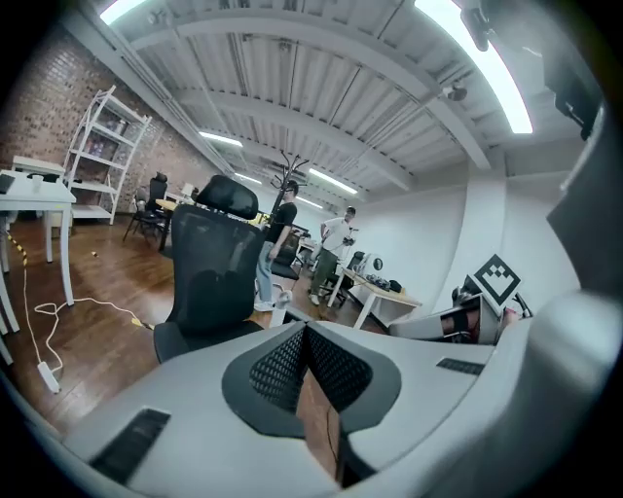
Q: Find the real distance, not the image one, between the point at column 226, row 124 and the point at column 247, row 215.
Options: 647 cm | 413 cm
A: 413 cm
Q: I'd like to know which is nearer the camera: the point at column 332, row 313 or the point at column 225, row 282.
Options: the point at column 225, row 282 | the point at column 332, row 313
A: the point at column 225, row 282
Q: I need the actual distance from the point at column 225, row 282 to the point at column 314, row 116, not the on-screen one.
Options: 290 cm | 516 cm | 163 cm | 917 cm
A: 290 cm
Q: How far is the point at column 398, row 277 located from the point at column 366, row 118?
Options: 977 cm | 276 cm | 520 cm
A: 276 cm
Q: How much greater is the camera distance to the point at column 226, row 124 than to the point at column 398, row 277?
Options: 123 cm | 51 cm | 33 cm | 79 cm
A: 51 cm
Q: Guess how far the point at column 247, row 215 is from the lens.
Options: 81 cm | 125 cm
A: 81 cm
